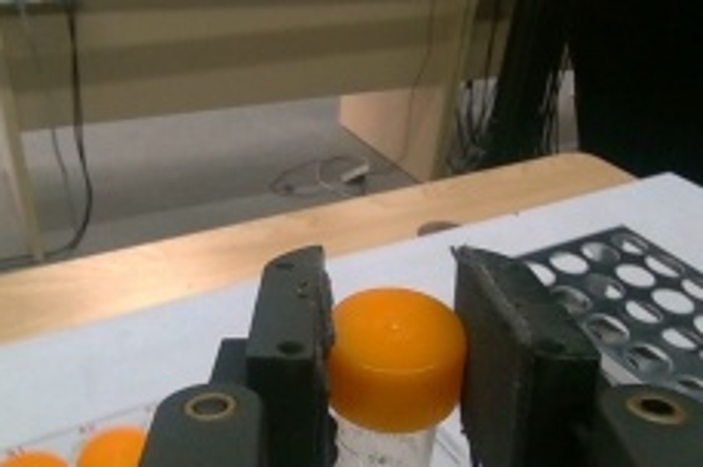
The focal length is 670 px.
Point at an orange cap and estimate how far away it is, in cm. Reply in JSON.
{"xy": [397, 357], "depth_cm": 9.3}
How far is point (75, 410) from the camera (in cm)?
33.6
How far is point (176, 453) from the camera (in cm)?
6.3
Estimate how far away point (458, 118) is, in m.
1.87
